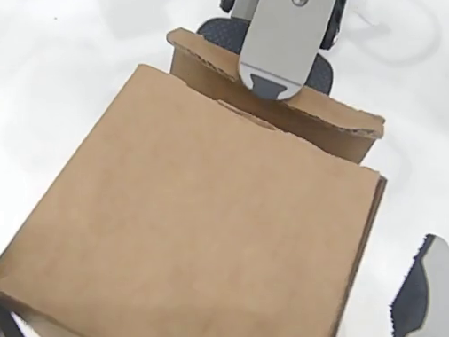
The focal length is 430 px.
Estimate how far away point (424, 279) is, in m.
0.103
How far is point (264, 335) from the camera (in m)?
0.101
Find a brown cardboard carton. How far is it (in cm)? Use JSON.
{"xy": [192, 251], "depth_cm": 10.6}
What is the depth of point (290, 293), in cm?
10.6
